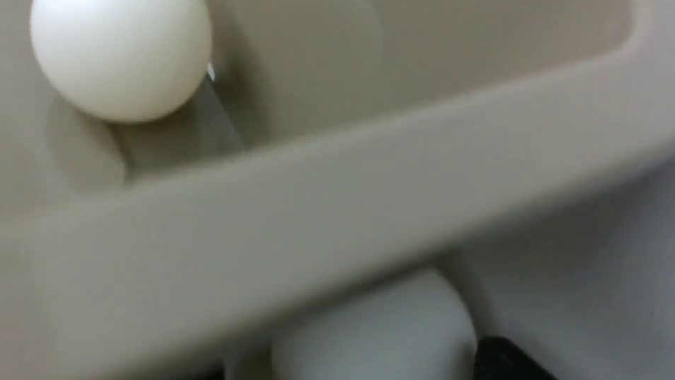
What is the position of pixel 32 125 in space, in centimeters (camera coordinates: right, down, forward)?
(-7.0, -1.5, 14.8)

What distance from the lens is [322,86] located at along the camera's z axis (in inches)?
6.54

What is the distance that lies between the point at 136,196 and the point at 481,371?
0.076 m

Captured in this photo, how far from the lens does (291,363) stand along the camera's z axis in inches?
4.21

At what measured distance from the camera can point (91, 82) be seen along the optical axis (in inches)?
5.47

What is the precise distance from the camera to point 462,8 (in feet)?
0.421

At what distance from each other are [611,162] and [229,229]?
45 mm

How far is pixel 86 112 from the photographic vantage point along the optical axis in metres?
0.145

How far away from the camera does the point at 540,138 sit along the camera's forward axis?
2.84 inches

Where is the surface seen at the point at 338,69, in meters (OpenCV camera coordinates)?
(0.000, -0.030, 0.161)

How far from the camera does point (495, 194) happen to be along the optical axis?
0.066 metres

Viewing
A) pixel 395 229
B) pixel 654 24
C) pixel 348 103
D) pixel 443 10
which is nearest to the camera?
pixel 395 229

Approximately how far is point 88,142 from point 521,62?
3.86 inches

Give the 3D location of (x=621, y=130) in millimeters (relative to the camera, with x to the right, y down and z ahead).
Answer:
(34, -7, 77)

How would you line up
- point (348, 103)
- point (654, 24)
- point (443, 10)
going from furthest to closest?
point (348, 103) > point (443, 10) > point (654, 24)

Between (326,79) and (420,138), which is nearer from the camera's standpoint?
(420,138)

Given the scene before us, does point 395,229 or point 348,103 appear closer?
point 395,229

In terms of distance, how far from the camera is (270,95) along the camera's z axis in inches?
6.86

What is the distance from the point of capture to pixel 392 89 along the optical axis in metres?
0.148

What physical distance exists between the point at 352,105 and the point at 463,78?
0.116 feet

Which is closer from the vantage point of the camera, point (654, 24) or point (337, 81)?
point (654, 24)

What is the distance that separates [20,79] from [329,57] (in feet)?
0.244

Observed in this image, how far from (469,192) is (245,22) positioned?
0.130 metres
